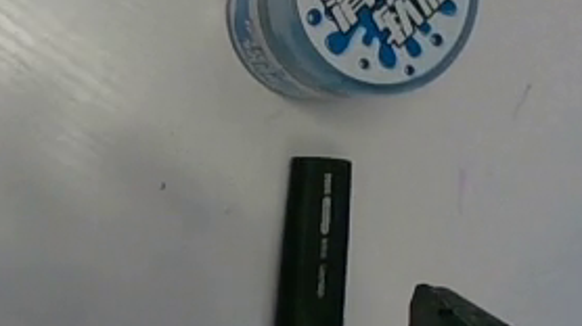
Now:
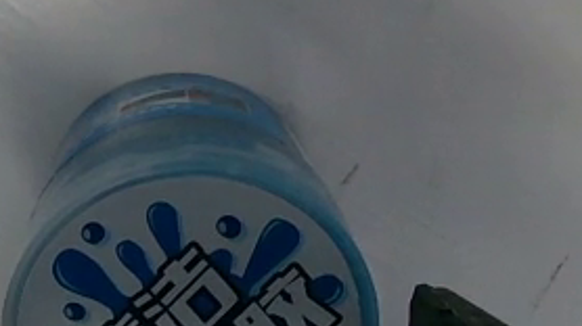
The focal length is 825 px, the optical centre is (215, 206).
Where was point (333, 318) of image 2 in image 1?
out of view
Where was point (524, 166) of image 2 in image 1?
[505, 15]
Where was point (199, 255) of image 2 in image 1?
out of view
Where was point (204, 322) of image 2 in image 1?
out of view
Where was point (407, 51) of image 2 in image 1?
out of view
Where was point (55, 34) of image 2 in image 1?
out of view
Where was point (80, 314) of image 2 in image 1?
out of view
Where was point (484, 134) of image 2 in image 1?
out of view
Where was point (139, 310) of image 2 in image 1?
out of view
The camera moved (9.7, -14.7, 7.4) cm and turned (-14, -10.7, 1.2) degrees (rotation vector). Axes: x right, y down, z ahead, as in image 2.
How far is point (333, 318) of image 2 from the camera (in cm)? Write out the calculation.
Same point in image 1: out of view, so can't triangulate
Depth: about 13.8 cm
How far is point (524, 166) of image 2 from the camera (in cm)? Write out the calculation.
Same point in image 1: (505, 15)
Lens distortion: small
With the camera's turn undone = (505, 15) rotated by (14, 10.7, -1.2) degrees = (727, -256)
Shift in y = -256 - 166 = -422 px
Pixels from centre = -256 - 206 = -462 px
Depth = (focal length * move down - pixels from centre * move ahead) / shift = (825 * (-14.7) - (-462) * 7.4) / (-422) = (-12127.5 - (-3418.8)) / (-422) = -8708.7 / (-422) = 20.6 cm
